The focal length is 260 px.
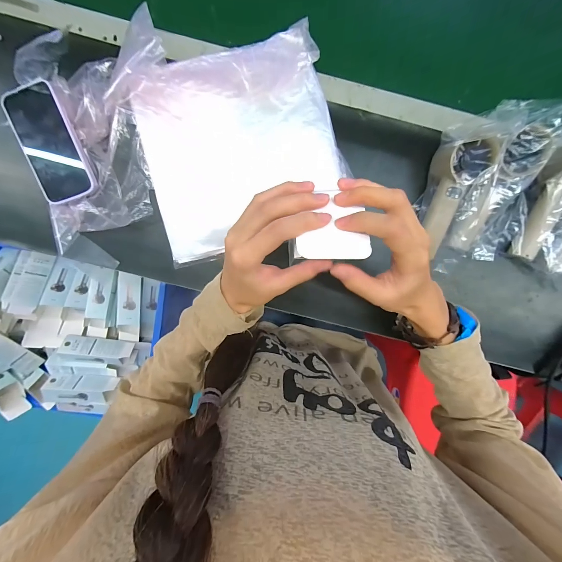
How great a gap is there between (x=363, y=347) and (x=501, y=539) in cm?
34.0

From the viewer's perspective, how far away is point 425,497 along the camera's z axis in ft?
0.65

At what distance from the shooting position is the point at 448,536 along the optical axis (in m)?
0.18

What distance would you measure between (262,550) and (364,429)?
12.1 cm

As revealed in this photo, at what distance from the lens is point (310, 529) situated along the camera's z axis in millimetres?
166

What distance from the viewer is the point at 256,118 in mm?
351

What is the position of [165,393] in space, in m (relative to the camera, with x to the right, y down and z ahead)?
(-0.143, 0.140, 0.326)

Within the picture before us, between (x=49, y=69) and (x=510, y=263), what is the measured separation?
0.70m

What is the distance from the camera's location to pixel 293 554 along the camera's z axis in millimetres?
156

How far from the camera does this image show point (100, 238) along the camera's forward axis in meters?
0.39

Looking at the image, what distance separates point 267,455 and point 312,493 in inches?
1.65

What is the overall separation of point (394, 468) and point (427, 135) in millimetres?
389

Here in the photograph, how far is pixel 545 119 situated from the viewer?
301 mm

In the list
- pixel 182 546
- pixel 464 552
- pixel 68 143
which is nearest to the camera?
pixel 182 546

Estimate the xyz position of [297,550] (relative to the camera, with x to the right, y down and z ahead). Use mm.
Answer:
(10, 161, 158)

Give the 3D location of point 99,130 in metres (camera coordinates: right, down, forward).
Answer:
(-0.246, -0.204, 0.357)

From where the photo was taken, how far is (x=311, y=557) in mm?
155

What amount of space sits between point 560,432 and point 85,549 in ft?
5.61

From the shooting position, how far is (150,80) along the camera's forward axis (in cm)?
32.3

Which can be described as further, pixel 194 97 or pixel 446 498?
pixel 194 97

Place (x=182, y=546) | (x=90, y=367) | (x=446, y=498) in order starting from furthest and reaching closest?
1. (x=90, y=367)
2. (x=446, y=498)
3. (x=182, y=546)

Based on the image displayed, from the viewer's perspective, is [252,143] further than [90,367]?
No
